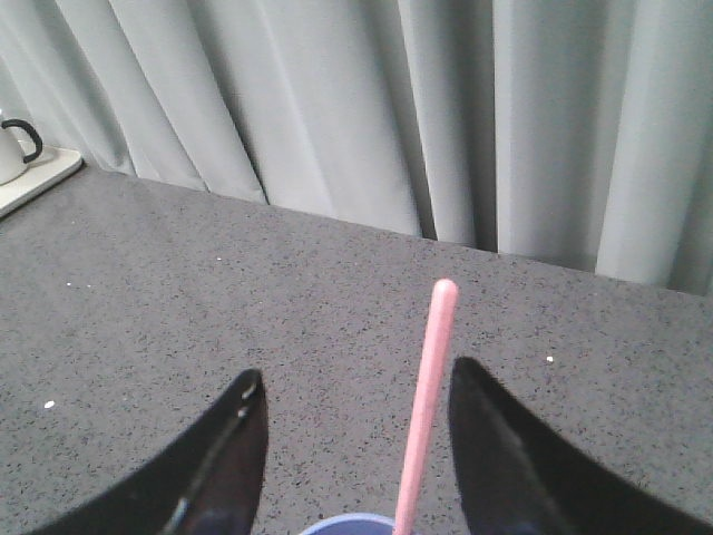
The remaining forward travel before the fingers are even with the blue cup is 8 centimetres.
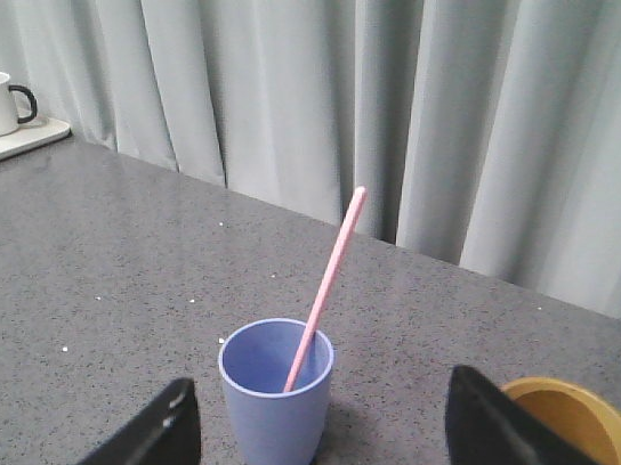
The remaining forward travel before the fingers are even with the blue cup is 21 centimetres.
